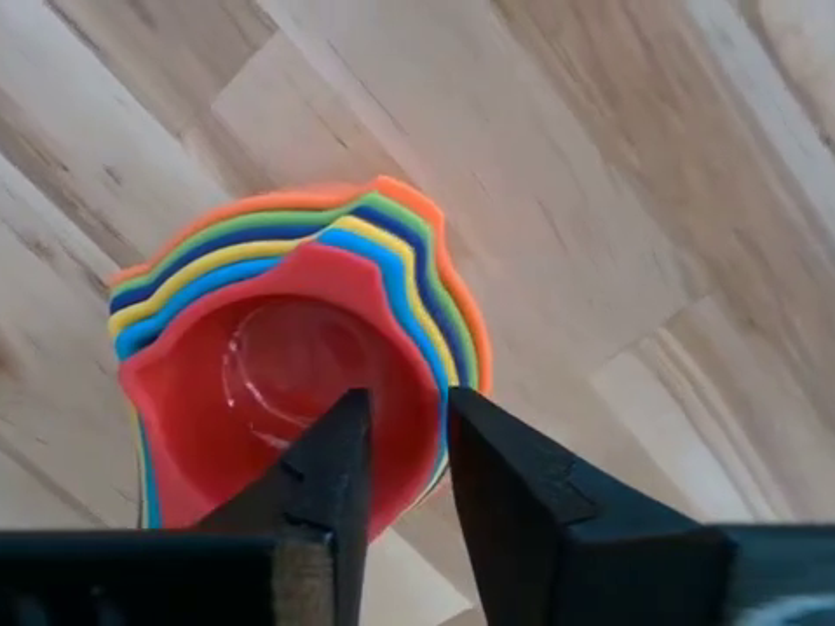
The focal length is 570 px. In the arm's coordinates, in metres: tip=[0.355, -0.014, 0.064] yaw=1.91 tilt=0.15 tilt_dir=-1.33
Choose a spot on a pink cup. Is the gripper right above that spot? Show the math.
Pink cup: pixel (290, 391)
Going straight down, the gripper lands at: (418, 395)
Gap right in the image: about -0.031 m
Gap up in the image: about -0.008 m
Image right, in the arm's axes = (cos(yaw), sin(yaw)) = (cos(1.91), sin(1.91)) = (-0.333, 0.943)
Image up, in the arm's axes = (-sin(yaw), cos(yaw)) = (-0.943, -0.333)
Move = gap right * image right + gap up * image up = -0.031 * (-0.333, 0.943) + (-0.008) * (-0.943, -0.333) = (0.018, -0.027) m
New position = tip + move = (0.355, -0.014) + (0.018, -0.027) = (0.373, -0.041) m
Length of the move = sqrt(0.018^2 + (-0.027)^2) = 0.032 m
Lined up (within 0.02 m)? 0.032 >= 0.02, so no
